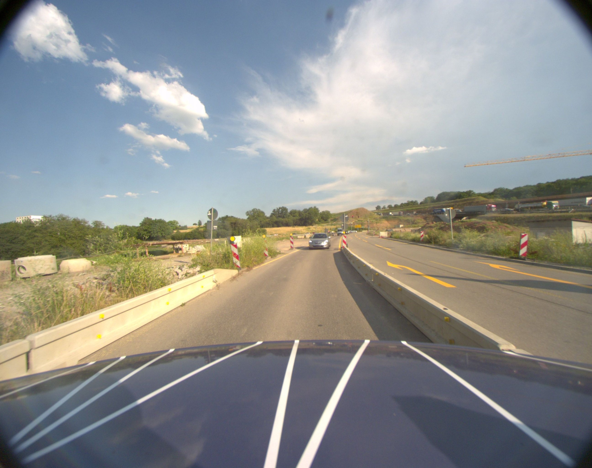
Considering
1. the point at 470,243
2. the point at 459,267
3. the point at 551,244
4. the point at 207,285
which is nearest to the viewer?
the point at 207,285

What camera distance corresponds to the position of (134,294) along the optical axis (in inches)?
165

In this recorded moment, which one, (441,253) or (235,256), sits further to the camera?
(441,253)

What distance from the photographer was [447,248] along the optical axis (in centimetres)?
1591

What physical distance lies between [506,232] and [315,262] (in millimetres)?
65175

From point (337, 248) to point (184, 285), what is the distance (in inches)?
622

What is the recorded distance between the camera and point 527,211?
253ft

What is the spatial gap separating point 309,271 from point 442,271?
527 cm

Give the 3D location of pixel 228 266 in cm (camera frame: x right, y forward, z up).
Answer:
(-286, 867, -124)

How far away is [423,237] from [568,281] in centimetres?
1640

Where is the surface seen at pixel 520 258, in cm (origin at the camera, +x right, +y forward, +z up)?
(1008, 939, -98)

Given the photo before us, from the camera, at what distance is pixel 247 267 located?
963cm

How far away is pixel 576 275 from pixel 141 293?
12920 mm

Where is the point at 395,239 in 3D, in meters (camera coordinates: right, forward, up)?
(13.76, 29.13, -0.48)

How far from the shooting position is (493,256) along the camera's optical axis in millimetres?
11444

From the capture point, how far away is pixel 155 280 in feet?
14.5

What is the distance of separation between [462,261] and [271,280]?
385 inches

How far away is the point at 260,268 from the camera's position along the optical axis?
10119mm

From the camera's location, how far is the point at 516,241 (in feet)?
36.7

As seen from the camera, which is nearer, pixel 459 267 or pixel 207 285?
pixel 207 285

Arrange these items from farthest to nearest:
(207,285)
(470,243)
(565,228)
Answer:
(565,228), (470,243), (207,285)

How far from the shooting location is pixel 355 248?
64.0ft

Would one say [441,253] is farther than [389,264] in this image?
Yes
